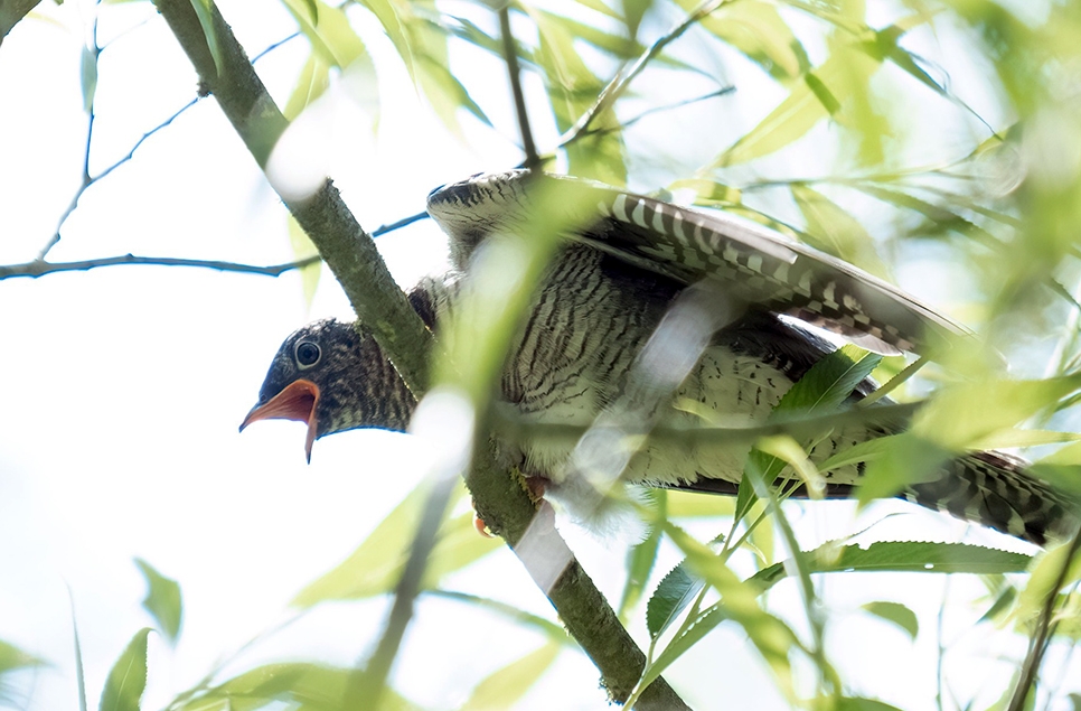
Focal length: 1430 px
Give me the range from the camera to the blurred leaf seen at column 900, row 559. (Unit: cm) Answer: Roughly 47.9 centimeters.
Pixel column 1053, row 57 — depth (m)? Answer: It's roughly 0.335 meters from the lens.
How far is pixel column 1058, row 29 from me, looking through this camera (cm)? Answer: Depth: 33.5 centimeters.
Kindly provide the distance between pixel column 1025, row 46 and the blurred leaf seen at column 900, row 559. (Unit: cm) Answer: I get 20.1 centimeters.
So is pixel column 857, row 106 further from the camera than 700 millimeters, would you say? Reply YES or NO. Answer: NO
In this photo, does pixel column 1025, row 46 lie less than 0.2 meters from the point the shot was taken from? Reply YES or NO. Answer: NO
